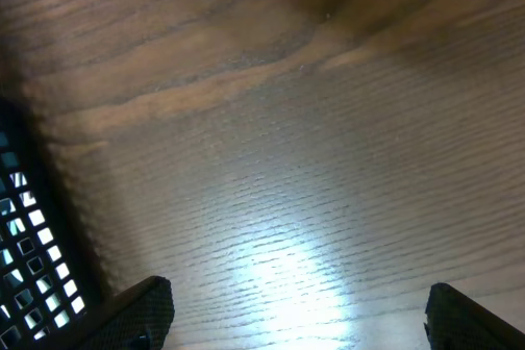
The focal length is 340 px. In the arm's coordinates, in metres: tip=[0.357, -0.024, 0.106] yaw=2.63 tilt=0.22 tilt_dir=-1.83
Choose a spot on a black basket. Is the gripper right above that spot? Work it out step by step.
Black basket: at (34, 289)
Where the gripper would land: (308, 198)
Gap right in the image ≈ -0.151 m
Gap up in the image ≈ -0.044 m
Image right, in the arm's axes = (cos(yaw), sin(yaw)) = (cos(2.63), sin(2.63)) = (-0.872, 0.490)
Image up, in the arm's axes = (-sin(yaw), cos(yaw)) = (-0.490, -0.872)
Move = gap right × image right + gap up × image up = -0.151 × (-0.872, 0.490) + (-0.044) × (-0.490, -0.872) = (0.153, -0.036) m
Goal = tip + move = (0.357, -0.024) + (0.153, -0.036) = (0.510, -0.060) m
Distance to move = √(0.153² + (-0.036)²) = 0.157 m
Lined up (within 0.02 m)? 0.157 ≥ 0.02, so no
